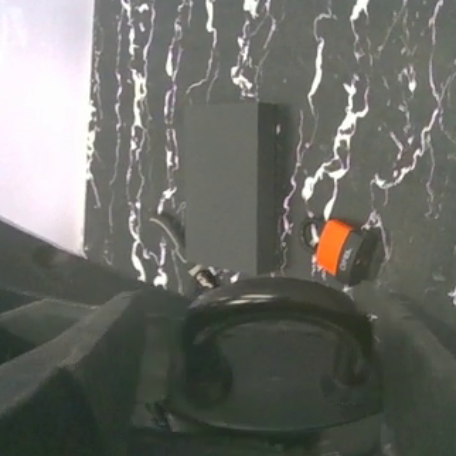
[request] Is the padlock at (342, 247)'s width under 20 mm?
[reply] No.
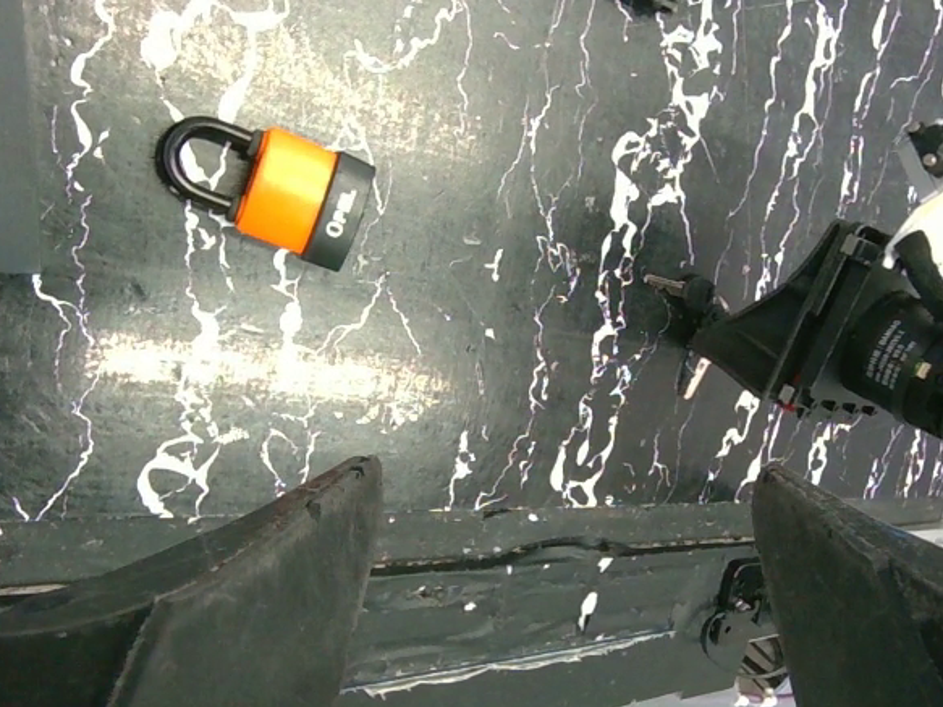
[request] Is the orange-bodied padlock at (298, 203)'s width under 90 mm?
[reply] Yes.
